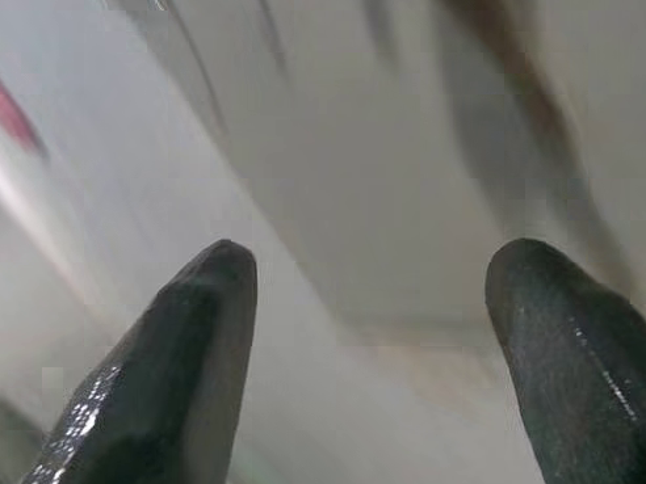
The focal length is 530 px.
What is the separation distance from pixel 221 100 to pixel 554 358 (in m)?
0.187

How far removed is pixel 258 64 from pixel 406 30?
0.074 meters

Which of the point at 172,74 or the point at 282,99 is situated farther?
the point at 172,74

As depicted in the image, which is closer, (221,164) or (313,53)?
(313,53)

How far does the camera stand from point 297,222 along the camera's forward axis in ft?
0.799

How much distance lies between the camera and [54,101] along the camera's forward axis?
0.480 meters

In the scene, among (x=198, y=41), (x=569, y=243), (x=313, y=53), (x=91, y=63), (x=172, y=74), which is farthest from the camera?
(x=91, y=63)

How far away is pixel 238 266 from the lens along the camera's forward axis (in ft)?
0.290

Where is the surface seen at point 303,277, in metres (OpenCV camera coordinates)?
(-0.010, 0.018, 0.280)

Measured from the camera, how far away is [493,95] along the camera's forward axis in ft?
0.396

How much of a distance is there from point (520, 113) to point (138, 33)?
0.203 m

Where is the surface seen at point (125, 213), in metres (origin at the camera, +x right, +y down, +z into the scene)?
(-0.197, -0.029, 0.537)

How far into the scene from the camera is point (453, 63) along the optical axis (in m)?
0.123

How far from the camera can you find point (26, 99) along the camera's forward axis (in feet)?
1.831

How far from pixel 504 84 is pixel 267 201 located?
6.14 inches

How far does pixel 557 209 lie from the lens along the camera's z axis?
4.96 inches

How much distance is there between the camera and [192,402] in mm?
62

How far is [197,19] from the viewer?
7.92 inches

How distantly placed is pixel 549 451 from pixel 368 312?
0.165m

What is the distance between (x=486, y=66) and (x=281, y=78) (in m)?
0.082

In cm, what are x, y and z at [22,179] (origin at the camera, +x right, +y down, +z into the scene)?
(-51.6, -10.9, 93.1)

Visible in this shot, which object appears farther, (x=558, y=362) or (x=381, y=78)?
(x=381, y=78)

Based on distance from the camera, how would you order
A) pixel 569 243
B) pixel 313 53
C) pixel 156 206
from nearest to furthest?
pixel 569 243 → pixel 313 53 → pixel 156 206
